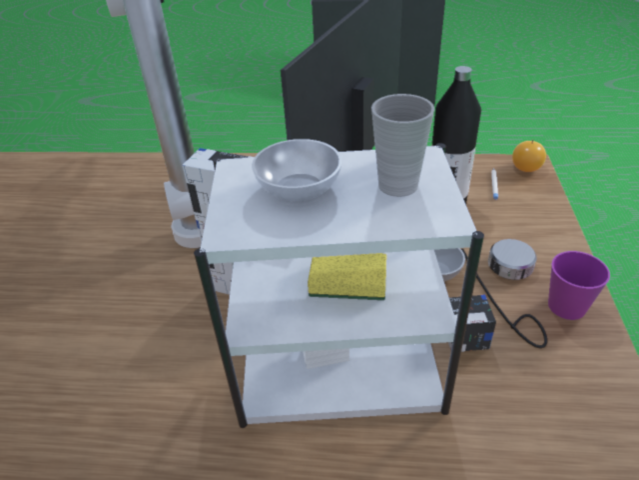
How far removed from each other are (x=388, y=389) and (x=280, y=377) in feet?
0.560

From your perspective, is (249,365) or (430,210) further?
(249,365)

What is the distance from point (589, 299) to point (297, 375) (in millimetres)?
496

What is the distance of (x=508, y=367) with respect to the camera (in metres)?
0.865

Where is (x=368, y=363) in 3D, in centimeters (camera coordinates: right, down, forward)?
(7.9, 19.7, 86.2)

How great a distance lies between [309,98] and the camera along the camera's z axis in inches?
34.40

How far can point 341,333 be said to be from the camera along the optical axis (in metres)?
0.701

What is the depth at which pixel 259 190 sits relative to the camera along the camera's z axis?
0.671m

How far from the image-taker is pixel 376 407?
2.628 ft

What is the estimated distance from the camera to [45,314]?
100.0cm

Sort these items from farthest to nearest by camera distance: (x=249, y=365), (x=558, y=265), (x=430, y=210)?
(x=558, y=265) > (x=249, y=365) > (x=430, y=210)

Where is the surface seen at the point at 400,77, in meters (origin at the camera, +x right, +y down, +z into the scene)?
(0.421, -0.839, 2.787)

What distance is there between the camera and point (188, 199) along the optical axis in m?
1.061

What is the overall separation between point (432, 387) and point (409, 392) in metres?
0.037

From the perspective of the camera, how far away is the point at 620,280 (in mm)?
1848

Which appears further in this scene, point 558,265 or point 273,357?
point 558,265

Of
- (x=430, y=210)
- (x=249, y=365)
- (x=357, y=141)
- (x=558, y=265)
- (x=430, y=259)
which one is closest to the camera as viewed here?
(x=430, y=210)

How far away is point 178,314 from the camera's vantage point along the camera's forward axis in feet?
3.232

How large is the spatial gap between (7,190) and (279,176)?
0.964 m

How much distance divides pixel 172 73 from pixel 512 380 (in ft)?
2.527

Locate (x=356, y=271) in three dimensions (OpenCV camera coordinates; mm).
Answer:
(52, 44, 749)

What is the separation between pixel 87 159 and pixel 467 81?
984mm

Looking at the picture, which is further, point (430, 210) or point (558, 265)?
point (558, 265)
